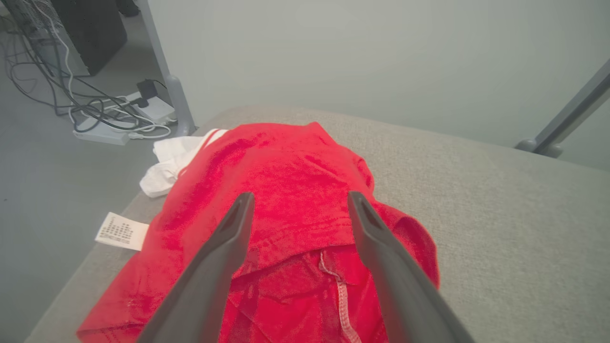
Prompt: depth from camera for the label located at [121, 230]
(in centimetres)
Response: 17.7 centimetres

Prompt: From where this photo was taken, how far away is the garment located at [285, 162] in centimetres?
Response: 17.0 centimetres

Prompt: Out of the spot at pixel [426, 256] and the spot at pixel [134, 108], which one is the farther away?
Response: The spot at pixel [134, 108]

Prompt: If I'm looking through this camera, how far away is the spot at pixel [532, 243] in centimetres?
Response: 19.9 centimetres

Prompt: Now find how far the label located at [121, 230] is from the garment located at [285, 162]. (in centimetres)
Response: 13.8 centimetres

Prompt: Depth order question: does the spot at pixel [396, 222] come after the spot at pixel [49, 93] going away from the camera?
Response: No

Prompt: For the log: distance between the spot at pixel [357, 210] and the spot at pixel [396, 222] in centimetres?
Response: 6.9 centimetres

